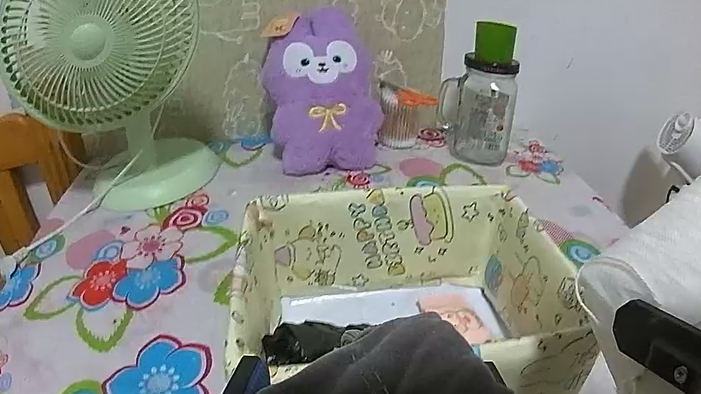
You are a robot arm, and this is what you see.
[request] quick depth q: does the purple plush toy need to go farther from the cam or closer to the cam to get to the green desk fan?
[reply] closer
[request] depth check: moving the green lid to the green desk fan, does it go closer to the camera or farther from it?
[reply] closer
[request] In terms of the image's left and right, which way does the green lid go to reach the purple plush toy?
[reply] left
